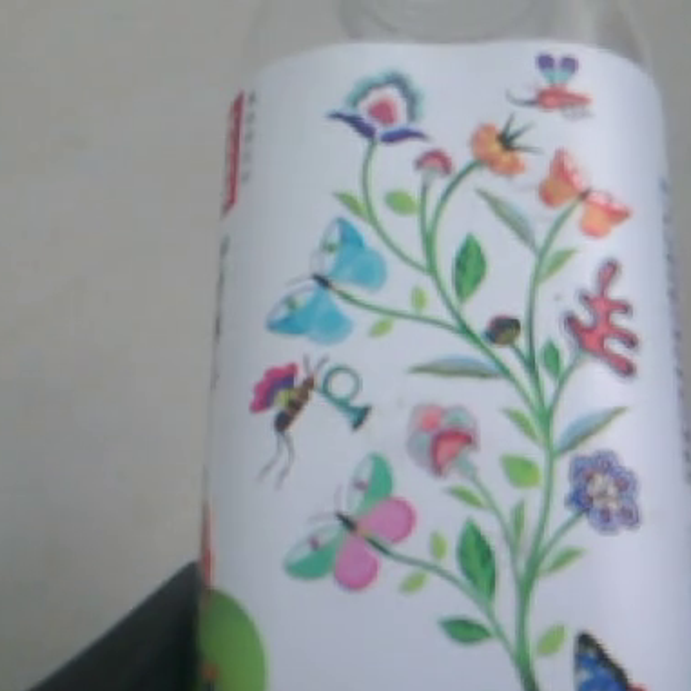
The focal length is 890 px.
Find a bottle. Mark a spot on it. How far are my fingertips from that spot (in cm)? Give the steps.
Where the fingertips would meet: pixel (460, 633), depth ≈ 12.0 cm
Bottle: pixel (454, 675), depth ≈ 8.4 cm
Forward = object depth - fingertip depth = 8.4 - 12.0 = -3.6 cm
Right of the fingertips ≈ -0.1 cm
Down from the fingertips ≈ -0.5 cm
Total distance = √(forward² + right² + down²) = √((-3.6)² + (-0.1)² + (-0.5)²) = 3.6 cm
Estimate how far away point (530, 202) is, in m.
0.099
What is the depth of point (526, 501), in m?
0.089
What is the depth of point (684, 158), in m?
0.270
